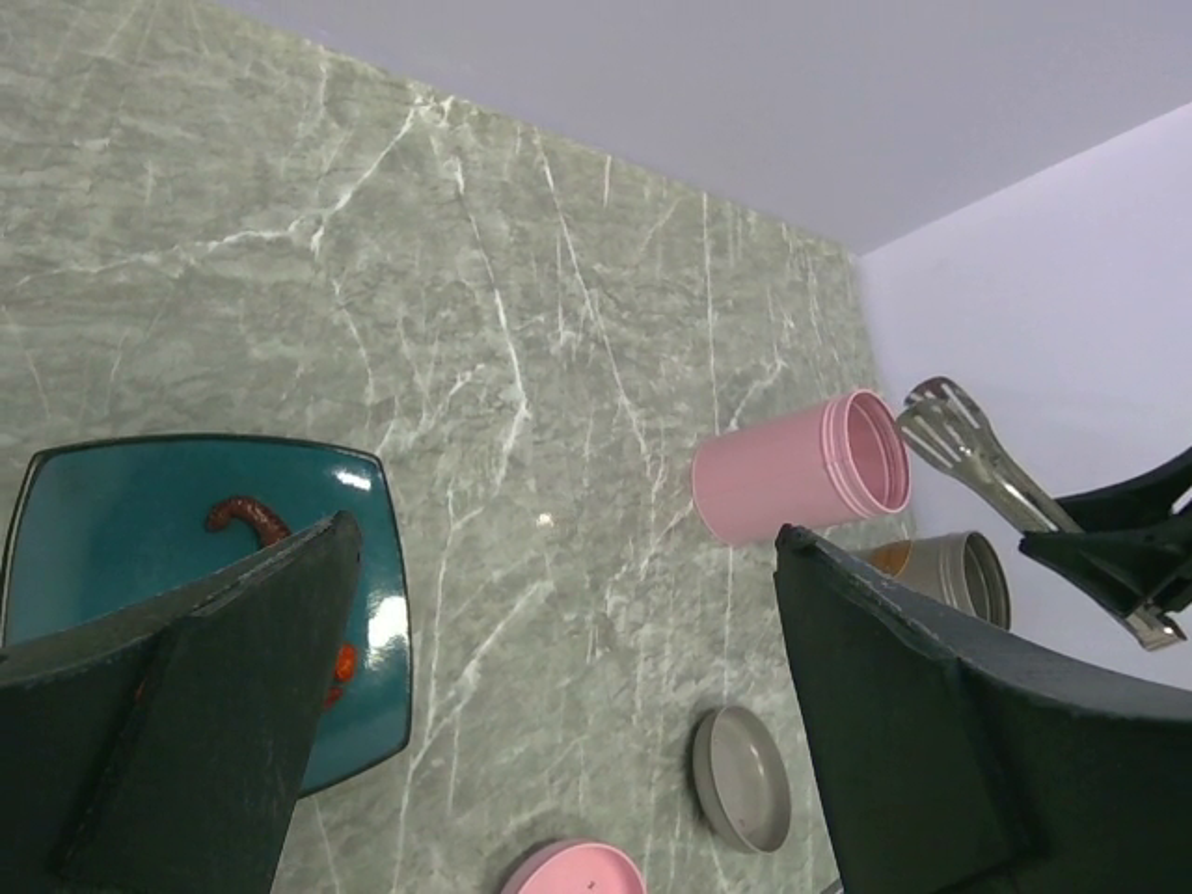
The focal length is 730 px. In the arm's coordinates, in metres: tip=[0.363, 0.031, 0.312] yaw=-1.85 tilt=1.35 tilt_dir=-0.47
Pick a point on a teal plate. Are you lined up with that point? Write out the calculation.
Teal plate: pixel (105, 531)
Spot straight below the gripper: (188, 658)
Offset right in the image ≈ -0.051 m
Offset up in the image ≈ 0.051 m
Image right, in the arm's axes = (cos(yaw), sin(yaw)) = (cos(-1.85), sin(-1.85)) = (-0.276, -0.961)
Image up, in the arm's axes = (-sin(yaw), cos(yaw)) = (0.961, -0.276)
Move = offset right × image right + offset up × image up = -0.051 × (-0.276, -0.961) + 0.051 × (0.961, -0.276) = (0.063, 0.035) m
New position = tip + move = (0.363, 0.031) + (0.063, 0.035) = (0.426, 0.066) m
Length of the move = √(0.063² + 0.035²) = 0.072 m
Lined up (within 0.02 m)? 0.072 ≥ 0.02, so no
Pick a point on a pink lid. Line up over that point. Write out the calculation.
Pink lid: pixel (568, 866)
Spot straight below the gripper: (188, 658)
Offset right in the image ≈ 0.240 m
Offset up in the image ≈ -0.106 m
Image right, in the arm's axes = (cos(yaw), sin(yaw)) = (cos(-1.85), sin(-1.85)) = (-0.276, -0.961)
Image up, in the arm's axes = (-sin(yaw), cos(yaw)) = (0.961, -0.276)
Move = offset right × image right + offset up × image up = 0.240 × (-0.276, -0.961) + (-0.106) × (0.961, -0.276) = (-0.168, -0.201) m
New position = tip + move = (0.363, 0.031) + (-0.168, -0.201) = (0.195, -0.170) m
Length of the move = √((-0.168)² + (-0.201)²) = 0.262 m
Lined up before moving (within 0.02 m)? 0.262 ≥ 0.02, so no
